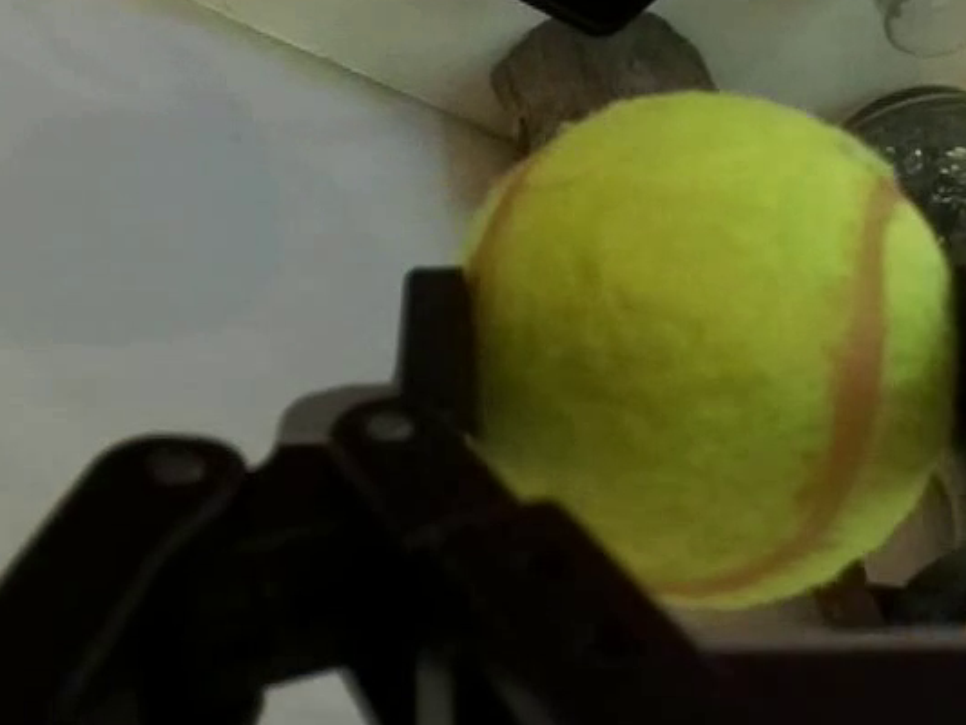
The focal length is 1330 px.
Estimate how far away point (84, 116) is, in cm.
47.5
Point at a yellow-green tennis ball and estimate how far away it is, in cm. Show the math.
Position in the image: (704, 254)
Edge pixels: (693, 95), (736, 606)
Size in the image = sqrt((736 - 693)^2 + (606 - 95)^2) = 513 px
Real size ≈ 6.2 cm
Depth = focal length * real size / size in the image = 1330 * 6.2 / 513 = 16.1 cm
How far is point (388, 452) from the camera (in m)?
0.12
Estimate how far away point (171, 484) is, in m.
0.11
